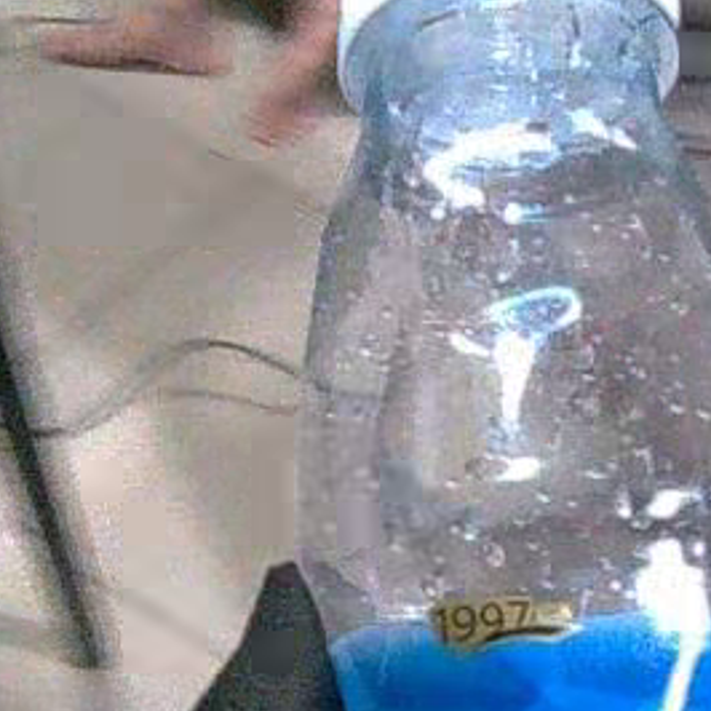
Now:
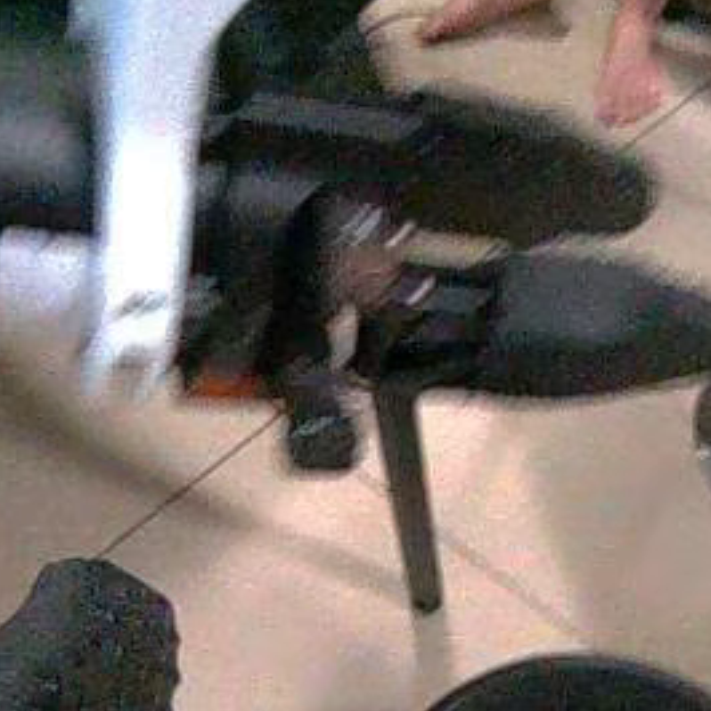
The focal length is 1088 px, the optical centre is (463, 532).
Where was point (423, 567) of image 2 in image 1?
[77, 617]
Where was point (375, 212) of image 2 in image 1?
moved
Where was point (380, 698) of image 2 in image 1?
out of view
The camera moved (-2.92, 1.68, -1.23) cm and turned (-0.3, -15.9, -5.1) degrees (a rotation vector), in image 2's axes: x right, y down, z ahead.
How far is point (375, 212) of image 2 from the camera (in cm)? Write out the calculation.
In image 1: it moved, so can't triangulate
Depth by eye ≈ 17.4 cm
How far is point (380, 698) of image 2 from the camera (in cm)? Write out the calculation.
In image 1: out of view, so can't triangulate
Depth by eye ≈ 88.5 cm
